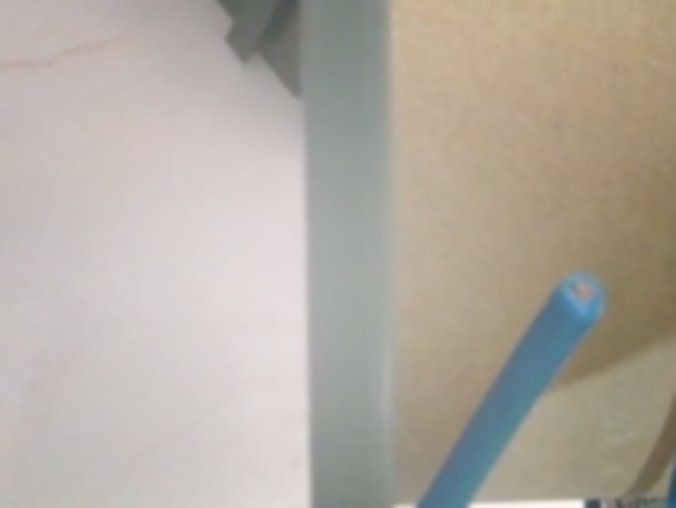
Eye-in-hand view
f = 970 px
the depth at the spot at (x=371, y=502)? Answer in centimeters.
4.9
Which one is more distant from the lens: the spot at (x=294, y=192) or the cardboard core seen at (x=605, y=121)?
spot at (x=294, y=192)
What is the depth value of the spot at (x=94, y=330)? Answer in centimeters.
36.6
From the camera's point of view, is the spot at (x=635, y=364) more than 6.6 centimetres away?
Yes.
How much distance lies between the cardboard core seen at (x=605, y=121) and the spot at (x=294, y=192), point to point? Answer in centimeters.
31.8
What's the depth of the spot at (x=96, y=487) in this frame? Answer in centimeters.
35.1
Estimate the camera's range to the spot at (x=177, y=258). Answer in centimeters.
38.4
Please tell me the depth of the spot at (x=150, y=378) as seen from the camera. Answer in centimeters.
36.8
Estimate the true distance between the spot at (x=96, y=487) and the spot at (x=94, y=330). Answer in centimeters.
5.8
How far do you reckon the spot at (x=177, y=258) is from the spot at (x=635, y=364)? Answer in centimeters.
29.9
